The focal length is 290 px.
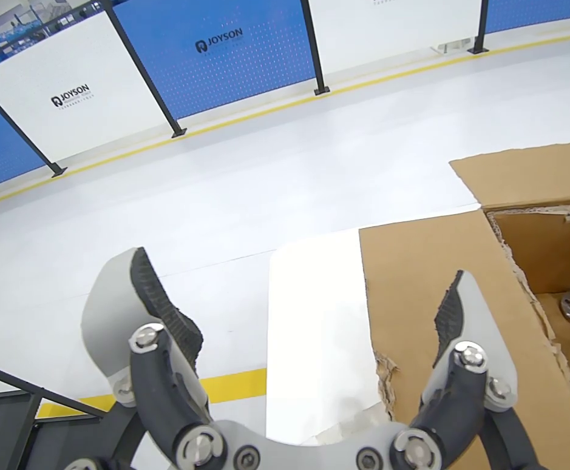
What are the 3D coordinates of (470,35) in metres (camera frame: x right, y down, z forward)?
(1.627, -1.765, 2.477)

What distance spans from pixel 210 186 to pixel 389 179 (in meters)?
1.19

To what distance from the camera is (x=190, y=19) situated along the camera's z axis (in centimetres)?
238.3

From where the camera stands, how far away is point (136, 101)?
2765mm

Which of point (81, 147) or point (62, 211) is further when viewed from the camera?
point (81, 147)

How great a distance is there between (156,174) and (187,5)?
1326 mm

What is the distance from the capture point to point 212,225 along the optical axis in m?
1.77

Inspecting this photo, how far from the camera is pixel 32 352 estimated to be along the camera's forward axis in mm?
1463

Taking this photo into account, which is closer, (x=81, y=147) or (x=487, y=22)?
(x=487, y=22)

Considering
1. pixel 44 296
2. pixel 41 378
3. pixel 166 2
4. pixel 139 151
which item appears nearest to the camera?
pixel 41 378

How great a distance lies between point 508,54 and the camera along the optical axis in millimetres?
2395

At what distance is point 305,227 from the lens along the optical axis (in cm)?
153.4

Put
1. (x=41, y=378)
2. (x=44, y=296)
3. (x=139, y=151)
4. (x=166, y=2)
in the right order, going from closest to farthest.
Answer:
(x=41, y=378) < (x=44, y=296) < (x=166, y=2) < (x=139, y=151)

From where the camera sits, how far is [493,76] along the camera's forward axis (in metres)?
2.19

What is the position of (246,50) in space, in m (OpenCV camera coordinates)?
(-0.325, -1.552, 2.533)

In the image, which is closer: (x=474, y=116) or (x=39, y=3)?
(x=474, y=116)

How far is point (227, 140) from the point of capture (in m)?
2.52

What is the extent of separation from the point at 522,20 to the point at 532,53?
0.35 m

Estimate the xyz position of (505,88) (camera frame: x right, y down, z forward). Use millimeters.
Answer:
(1606, -1075, 2024)

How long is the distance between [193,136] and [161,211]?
1.05m

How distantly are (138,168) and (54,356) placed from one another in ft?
5.49

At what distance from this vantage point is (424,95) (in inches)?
87.82

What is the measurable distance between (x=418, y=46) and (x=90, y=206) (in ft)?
10.04
